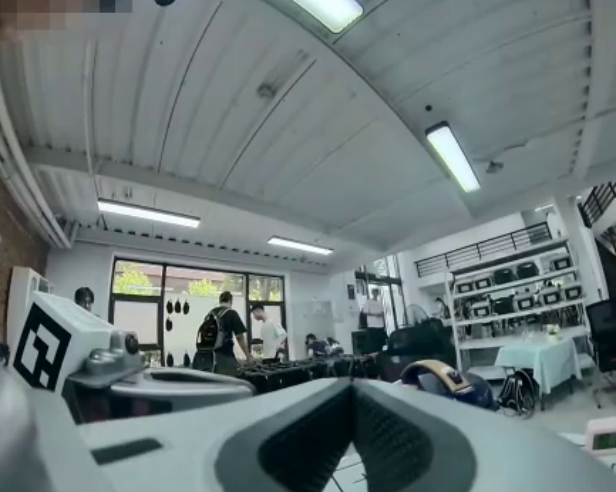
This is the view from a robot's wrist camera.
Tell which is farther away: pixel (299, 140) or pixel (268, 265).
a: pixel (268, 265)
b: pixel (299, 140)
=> a
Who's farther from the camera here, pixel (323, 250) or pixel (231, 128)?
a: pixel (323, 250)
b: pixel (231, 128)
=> a
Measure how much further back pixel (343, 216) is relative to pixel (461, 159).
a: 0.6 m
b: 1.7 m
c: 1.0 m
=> b
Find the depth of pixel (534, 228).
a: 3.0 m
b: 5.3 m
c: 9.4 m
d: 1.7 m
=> b
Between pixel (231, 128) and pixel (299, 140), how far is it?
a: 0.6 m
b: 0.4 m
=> a
